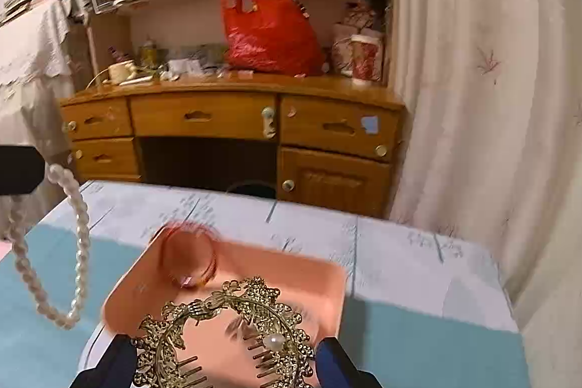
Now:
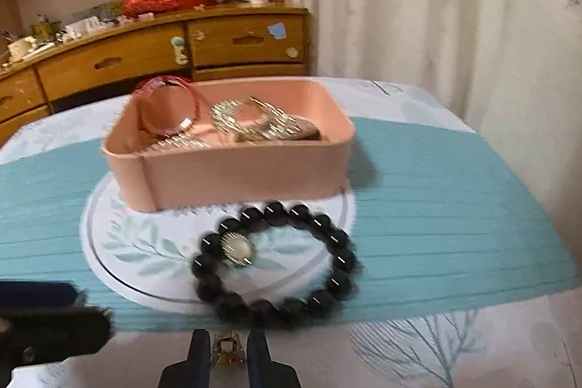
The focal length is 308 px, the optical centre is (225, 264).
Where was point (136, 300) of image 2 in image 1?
out of view
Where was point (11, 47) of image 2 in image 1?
[110, 68]
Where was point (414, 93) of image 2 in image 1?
[474, 262]
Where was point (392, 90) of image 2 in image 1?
[450, 254]
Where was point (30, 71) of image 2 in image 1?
[123, 101]
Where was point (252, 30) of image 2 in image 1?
[344, 118]
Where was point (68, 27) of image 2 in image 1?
[171, 63]
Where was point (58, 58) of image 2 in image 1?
[151, 97]
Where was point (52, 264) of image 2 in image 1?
[53, 378]
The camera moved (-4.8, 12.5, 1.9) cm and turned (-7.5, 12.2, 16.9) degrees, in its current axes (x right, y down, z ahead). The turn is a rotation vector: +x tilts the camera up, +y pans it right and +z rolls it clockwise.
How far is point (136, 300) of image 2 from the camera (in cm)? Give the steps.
Same point in image 1: out of view, so can't triangulate
Depth by eye ~ 17.2 cm
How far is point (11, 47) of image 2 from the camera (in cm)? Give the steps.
Same point in image 1: (110, 68)
Lens distortion: too large to triangulate
Depth by eye ~ 73.5 cm
